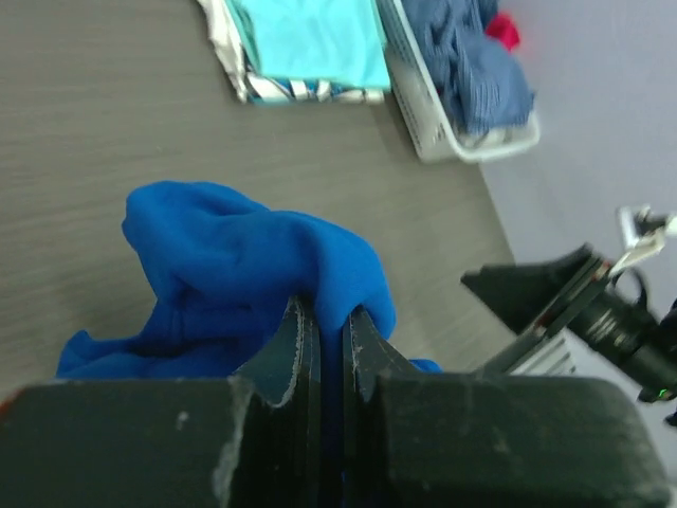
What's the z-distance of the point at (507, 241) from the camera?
around 802 millimetres
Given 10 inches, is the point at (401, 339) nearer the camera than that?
no
